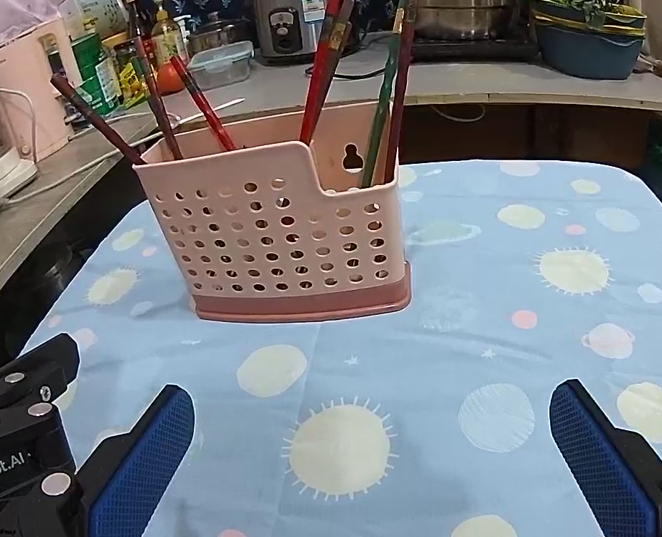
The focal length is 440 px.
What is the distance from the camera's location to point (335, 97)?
686mm

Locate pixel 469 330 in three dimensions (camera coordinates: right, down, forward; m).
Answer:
(0.099, 0.045, 0.305)

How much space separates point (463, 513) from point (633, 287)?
23.3cm

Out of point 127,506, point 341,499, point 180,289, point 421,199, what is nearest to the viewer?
point 127,506

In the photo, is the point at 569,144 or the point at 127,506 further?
the point at 569,144

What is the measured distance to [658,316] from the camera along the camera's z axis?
0.889 ft

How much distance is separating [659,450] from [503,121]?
69.8cm

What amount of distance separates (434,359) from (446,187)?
0.239 metres

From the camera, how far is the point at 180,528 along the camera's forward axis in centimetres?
22.4

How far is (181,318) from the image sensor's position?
37.7cm

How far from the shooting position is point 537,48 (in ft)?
2.452

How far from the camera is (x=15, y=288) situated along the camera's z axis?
60.8cm

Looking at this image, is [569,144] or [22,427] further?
[569,144]

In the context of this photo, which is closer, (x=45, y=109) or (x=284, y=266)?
(x=284, y=266)

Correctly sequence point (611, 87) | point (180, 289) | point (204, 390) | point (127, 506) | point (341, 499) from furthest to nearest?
point (611, 87) > point (180, 289) > point (204, 390) > point (341, 499) > point (127, 506)

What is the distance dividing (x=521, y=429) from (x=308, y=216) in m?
0.192

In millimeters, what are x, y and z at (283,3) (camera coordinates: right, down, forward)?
(-115, -576, 836)

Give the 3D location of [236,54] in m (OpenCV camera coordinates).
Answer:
(-0.210, -0.456, 0.856)

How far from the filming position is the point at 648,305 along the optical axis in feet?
0.927

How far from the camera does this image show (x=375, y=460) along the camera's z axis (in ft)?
0.795

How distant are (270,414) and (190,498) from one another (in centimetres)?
7.9

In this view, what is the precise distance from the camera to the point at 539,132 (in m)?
0.771

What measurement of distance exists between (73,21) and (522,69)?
3.726 feet
